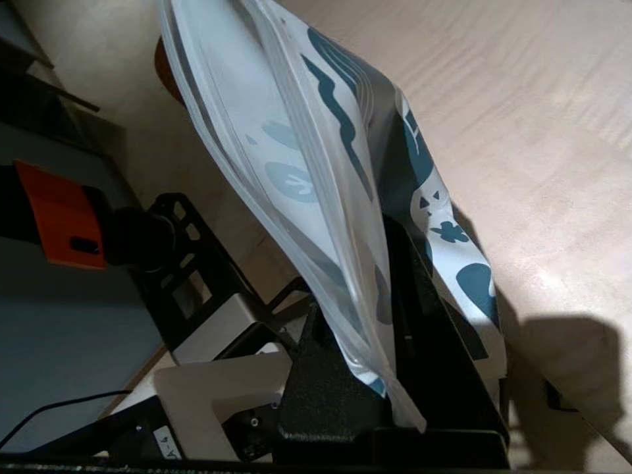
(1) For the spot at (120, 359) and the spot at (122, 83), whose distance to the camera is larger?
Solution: The spot at (122, 83).
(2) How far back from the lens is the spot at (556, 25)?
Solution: Approximately 28.1 cm.
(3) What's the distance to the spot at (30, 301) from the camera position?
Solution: Approximately 96.0 cm.
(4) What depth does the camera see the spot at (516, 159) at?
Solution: Approximately 27.9 cm.
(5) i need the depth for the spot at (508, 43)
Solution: Approximately 29.5 cm.
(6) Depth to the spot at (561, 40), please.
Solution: Approximately 27.8 cm.
